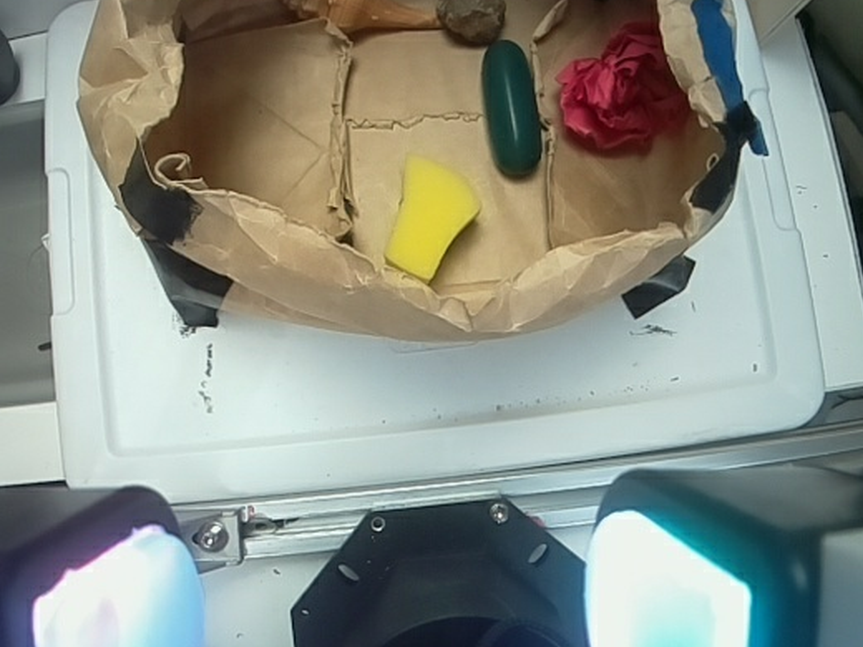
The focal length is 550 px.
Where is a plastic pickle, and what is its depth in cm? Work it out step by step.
Location: (510, 107)
Opposite edges: (499, 40), (522, 177)
Apparent size = √((522 - 499)² + (177 - 40)²) = 139 px
True size ≈ 7.5 cm
Distance from the camera = focal length · true size / apparent size = 550 · 7.5 / 139 = 29.7 cm
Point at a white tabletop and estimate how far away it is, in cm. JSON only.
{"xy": [448, 403], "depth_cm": 28.3}
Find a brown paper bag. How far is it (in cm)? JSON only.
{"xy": [282, 261], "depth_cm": 16.6}
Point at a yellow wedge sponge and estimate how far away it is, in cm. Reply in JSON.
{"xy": [430, 218], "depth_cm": 26.3}
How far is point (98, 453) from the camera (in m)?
0.288
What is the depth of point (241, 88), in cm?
30.0
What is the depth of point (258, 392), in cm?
28.8
